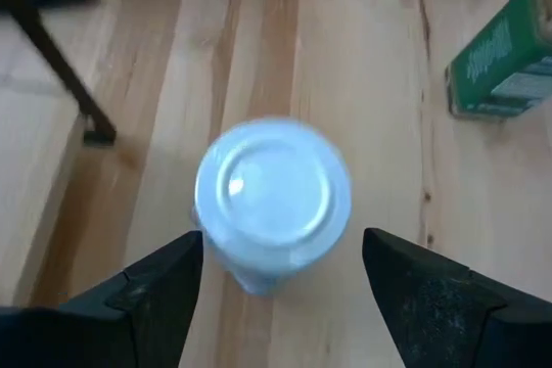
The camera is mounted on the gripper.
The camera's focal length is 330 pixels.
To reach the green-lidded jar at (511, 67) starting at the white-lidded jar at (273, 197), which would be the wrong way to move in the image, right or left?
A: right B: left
B: left
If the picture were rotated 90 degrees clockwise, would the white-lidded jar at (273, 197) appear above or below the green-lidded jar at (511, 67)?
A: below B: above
B: above
